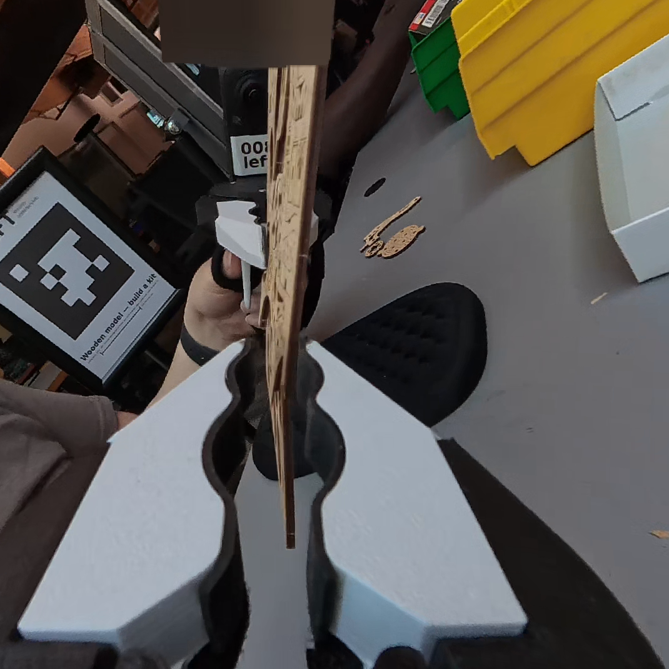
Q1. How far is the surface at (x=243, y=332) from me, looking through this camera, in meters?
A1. Approx. 0.405 meters

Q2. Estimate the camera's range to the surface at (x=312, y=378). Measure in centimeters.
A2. Approx. 11.5 centimeters

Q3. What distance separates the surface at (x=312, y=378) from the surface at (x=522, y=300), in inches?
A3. Approx. 9.1 inches

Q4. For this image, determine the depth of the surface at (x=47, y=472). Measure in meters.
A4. Approx. 0.375 meters

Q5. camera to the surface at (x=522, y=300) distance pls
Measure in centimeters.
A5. Approx. 31.4 centimeters

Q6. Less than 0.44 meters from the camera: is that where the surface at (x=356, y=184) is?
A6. No

